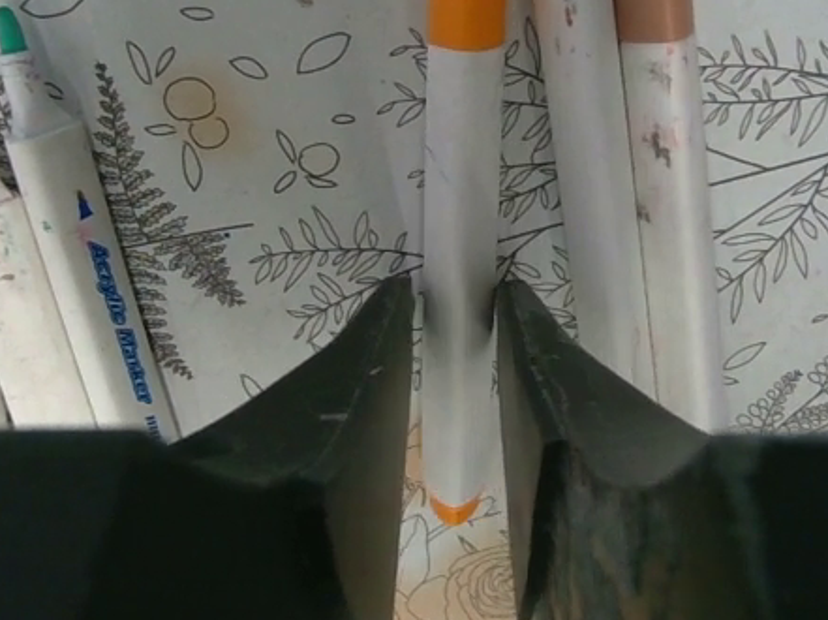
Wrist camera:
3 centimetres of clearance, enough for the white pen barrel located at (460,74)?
yes
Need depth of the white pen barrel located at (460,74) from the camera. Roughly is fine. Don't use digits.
thirteen centimetres
